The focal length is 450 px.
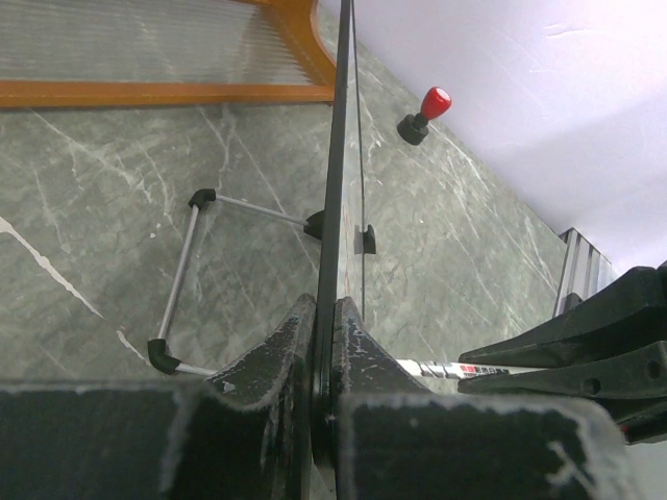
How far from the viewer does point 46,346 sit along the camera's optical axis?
10.27 inches

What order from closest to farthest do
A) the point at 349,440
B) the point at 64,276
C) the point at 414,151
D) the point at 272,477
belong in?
1. the point at 349,440
2. the point at 272,477
3. the point at 64,276
4. the point at 414,151

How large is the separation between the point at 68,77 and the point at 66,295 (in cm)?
20.4

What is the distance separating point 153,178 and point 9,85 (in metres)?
0.113

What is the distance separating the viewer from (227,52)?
0.516m

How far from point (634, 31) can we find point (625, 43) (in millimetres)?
16

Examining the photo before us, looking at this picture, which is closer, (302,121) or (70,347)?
(70,347)

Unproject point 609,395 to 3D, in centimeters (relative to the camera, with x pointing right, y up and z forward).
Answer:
(13.1, -6.9, 20.7)

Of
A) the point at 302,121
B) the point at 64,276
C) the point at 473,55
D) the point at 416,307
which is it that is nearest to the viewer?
the point at 64,276

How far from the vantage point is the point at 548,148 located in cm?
71.6

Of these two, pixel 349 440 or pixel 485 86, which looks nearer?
pixel 349 440

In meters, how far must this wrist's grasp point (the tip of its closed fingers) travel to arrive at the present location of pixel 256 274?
0.225

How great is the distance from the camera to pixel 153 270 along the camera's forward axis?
322 millimetres

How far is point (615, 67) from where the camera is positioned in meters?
0.617

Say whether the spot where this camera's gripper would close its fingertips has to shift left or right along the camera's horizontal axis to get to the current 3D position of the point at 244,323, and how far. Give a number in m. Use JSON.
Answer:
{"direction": "left", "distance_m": 0.064}

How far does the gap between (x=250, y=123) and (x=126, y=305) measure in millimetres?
243

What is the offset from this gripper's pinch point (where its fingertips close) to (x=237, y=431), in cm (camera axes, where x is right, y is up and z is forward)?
(-0.8, 0.0, -10.4)

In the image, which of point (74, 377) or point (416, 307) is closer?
point (74, 377)

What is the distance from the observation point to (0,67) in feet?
1.141

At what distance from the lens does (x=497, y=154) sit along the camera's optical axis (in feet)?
2.501

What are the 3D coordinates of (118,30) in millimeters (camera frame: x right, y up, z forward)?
(-208, 213, 439)

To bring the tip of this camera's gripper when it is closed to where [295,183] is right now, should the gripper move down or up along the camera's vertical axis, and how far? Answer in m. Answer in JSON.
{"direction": "up", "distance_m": 0.085}

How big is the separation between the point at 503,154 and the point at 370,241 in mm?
440

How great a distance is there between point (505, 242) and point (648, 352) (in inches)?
17.06

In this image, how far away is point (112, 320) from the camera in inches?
11.34

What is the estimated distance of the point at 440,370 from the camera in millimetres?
270

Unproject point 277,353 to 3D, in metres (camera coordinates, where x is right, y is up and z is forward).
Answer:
(-0.012, -0.022, 0.095)
